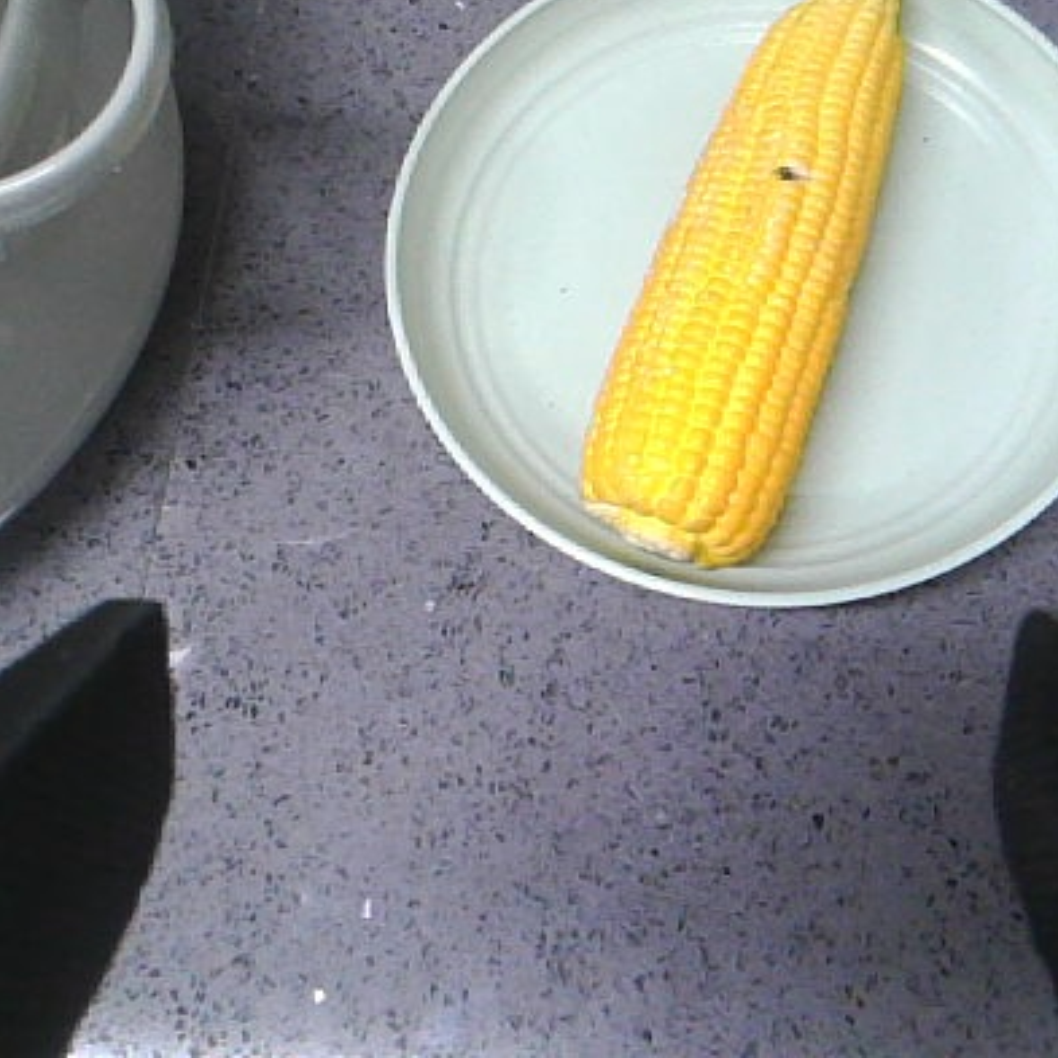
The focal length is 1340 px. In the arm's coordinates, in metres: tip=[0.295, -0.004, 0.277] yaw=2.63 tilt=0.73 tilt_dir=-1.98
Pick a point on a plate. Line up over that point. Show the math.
Plate: pixel (986, 364)
Where the gripper would land: (662, 810)
Error right in the picture: about 0.085 m
Error up in the picture: about 0.111 m
Picture right, in the arm's axes = (cos(yaw), sin(yaw)) = (cos(2.63), sin(2.63)) = (-0.872, 0.490)
Picture up, in the arm's axes = (-sin(yaw), cos(yaw)) = (-0.490, -0.872)
Move = error right * picture right + error up * picture up = 0.085 * (-0.872, 0.490) + 0.111 * (-0.490, -0.872) = (-0.129, -0.055) m
Target = tip + move = (0.295, -0.004) + (-0.129, -0.055) = (0.166, -0.059) m
Length of the move = sqrt((-0.129)^2 + (-0.055)^2) = 0.140 m
Lined up to begin with (within 0.02 m)? 0.140 >= 0.02, so no
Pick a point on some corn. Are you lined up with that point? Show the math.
Corn: pixel (722, 356)
Where the gripper would land: (662, 810)
Error right in the picture: about 0.016 m
Error up in the picture: about 0.098 m
Picture right, in the arm's axes = (cos(yaw), sin(yaw)) = (cos(2.63), sin(2.63)) = (-0.872, 0.490)
Picture up, in the arm's axes = (-sin(yaw), cos(yaw)) = (-0.490, -0.872)
Move = error right * picture right + error up * picture up = 0.016 * (-0.872, 0.490) + 0.098 * (-0.490, -0.872) = (-0.062, -0.078) m
Target = tip + move = (0.295, -0.004) + (-0.062, -0.078) = (0.233, -0.082) m
Length of the move = sqrt((-0.062)^2 + (-0.078)^2) = 0.100 m
Lined up (within 0.02 m)? 0.100 >= 0.02, so no
